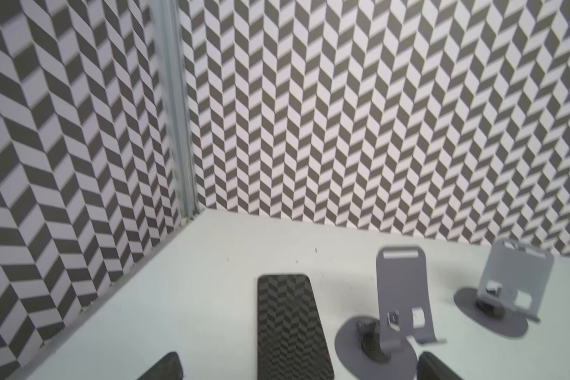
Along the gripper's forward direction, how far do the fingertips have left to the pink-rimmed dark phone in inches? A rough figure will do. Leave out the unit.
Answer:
5
